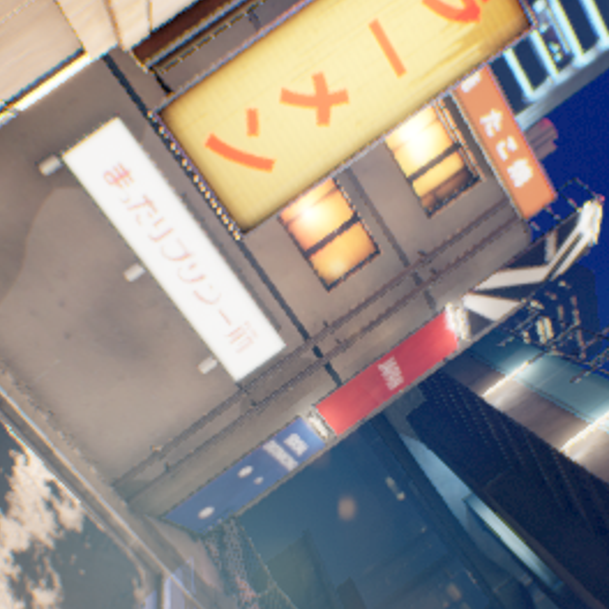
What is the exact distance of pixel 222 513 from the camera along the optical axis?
2008 cm

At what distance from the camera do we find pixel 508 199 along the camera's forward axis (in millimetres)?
17782

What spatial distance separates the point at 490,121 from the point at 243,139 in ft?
40.0

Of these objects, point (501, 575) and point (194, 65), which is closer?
point (194, 65)

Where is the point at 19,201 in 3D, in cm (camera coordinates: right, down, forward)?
(-598, -206, 1625)

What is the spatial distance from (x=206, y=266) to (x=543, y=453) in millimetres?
11718

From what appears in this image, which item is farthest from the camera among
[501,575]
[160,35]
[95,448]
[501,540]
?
[501,575]

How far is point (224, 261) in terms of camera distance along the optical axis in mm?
16954

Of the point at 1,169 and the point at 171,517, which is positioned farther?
the point at 171,517

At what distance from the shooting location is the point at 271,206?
6950 mm

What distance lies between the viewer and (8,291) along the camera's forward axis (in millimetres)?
16455

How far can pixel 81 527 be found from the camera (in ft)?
47.6

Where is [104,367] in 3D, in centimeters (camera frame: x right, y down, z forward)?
(-453, 154, 1707)

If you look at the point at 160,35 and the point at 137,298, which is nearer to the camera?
the point at 160,35

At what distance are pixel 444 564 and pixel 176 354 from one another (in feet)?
217

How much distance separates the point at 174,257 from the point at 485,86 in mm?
8141

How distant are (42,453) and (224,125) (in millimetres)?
10857

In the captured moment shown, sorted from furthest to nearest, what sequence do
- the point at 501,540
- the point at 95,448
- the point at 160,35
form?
the point at 501,540 → the point at 95,448 → the point at 160,35

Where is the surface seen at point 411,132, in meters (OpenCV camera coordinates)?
(2.60, -4.00, 18.09)

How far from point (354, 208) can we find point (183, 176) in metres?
3.95

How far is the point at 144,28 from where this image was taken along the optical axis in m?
6.17

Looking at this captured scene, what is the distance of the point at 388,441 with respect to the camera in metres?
35.3

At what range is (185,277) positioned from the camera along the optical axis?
16860mm
